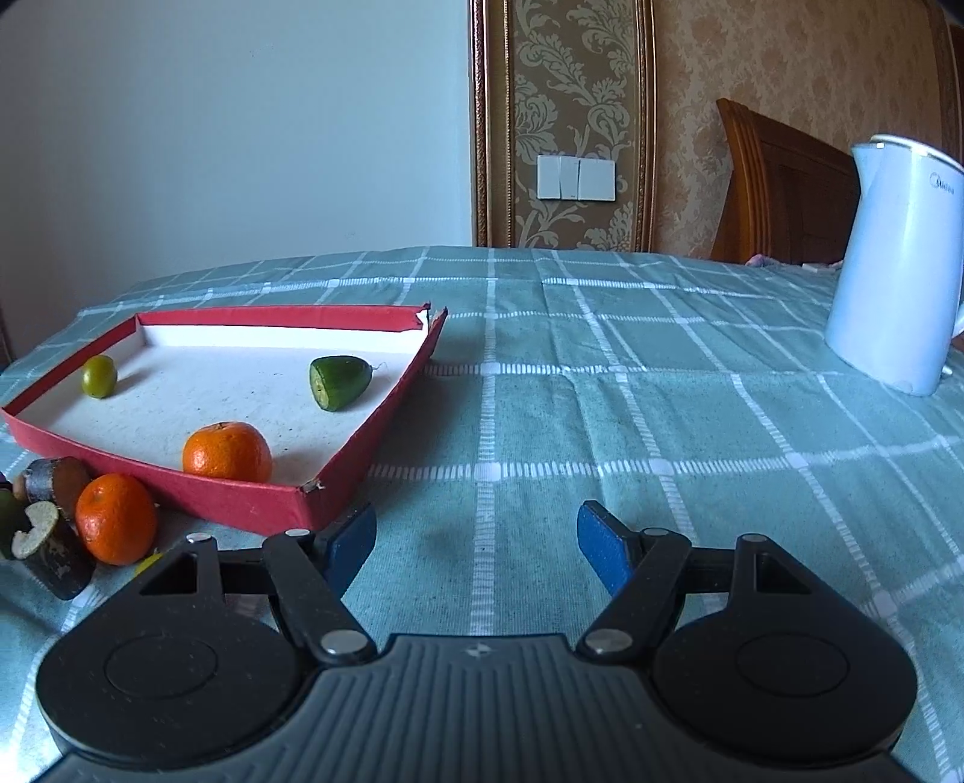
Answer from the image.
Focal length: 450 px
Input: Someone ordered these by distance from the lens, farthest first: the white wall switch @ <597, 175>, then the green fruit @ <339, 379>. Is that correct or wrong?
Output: correct
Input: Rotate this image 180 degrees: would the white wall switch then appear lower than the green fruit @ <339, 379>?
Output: yes
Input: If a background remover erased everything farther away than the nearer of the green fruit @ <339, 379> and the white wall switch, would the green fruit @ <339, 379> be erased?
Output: no
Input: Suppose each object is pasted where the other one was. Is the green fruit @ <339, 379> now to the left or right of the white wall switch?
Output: right
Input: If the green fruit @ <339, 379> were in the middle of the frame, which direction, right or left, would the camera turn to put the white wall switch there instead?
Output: right
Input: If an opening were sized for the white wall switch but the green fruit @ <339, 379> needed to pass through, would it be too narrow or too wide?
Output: too wide
